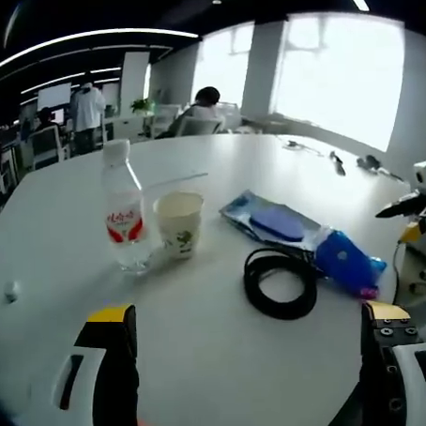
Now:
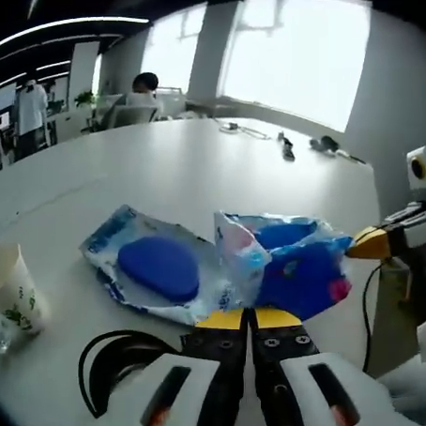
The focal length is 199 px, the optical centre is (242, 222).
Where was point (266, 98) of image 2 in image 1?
[315, 118]
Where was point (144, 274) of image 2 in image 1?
[271, 226]
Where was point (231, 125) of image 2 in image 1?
[290, 142]
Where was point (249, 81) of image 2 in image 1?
[299, 100]
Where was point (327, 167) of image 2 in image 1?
[372, 182]
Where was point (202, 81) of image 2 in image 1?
[254, 97]
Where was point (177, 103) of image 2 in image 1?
[233, 118]
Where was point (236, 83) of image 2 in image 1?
[288, 102]
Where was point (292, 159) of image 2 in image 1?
[343, 173]
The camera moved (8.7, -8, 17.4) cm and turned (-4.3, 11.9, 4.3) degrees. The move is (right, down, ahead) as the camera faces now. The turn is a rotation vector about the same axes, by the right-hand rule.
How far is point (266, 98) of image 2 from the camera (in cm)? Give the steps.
Same point in image 1: (315, 118)
Lens distortion: too large to triangulate
Depth by eye ≈ 206.7 cm
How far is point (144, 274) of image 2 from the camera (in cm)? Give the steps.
Same point in image 1: (271, 226)
Lens distortion: too large to triangulate
Depth by eye ≈ 20.0 cm
